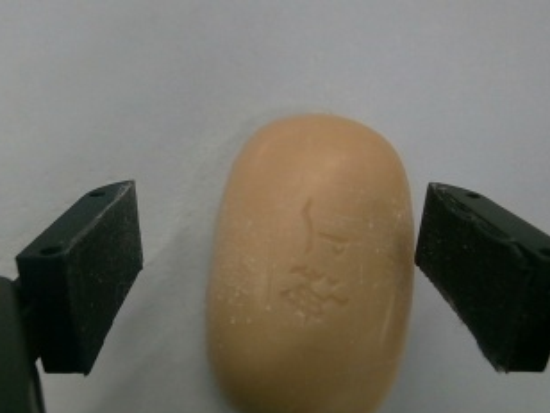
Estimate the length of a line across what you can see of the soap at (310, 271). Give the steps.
Actual size ≈ 4.9 cm
Opposite edges: (211, 265), (410, 278)
Size in pixels = sqrt((410 - 211)^2 + (278 - 265)^2) = 199 px
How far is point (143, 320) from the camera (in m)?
0.125
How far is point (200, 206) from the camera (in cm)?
13.2
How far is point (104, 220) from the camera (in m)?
0.084
